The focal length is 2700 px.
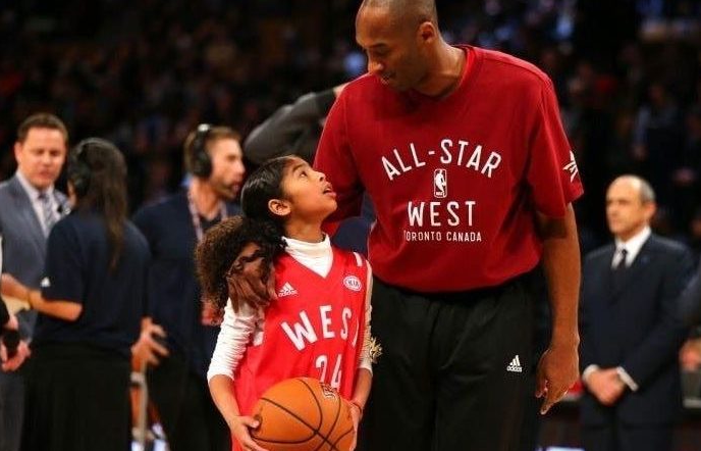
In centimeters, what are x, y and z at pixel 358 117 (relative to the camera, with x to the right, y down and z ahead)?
(2, -30, 762)

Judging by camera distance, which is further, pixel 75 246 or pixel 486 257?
pixel 75 246

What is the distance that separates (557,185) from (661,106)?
18.8 m

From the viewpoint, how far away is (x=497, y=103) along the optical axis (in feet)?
24.1

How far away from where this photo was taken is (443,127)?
24.1ft

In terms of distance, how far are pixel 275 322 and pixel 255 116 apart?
22403mm

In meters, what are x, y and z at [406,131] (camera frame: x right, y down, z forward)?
(0.15, -0.26, 7.43)

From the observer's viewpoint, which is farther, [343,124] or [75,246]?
[75,246]

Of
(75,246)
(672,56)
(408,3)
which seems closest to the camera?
(408,3)

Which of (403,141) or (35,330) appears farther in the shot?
(35,330)

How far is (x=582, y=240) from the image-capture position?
913 inches

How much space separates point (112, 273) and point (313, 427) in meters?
5.13

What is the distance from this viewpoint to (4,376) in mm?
12562

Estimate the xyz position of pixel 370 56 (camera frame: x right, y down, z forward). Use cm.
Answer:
(5, -45, 724)

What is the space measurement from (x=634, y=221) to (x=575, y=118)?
10726 millimetres

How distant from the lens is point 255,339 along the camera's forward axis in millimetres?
8016

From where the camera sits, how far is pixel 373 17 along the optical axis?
7106 millimetres

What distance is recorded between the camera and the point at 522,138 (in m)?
7.38

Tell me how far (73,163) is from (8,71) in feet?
79.5

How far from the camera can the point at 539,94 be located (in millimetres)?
7387

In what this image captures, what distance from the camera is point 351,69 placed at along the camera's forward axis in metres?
33.2

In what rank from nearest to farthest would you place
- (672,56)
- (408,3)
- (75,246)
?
(408,3) < (75,246) < (672,56)

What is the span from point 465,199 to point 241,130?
2300cm
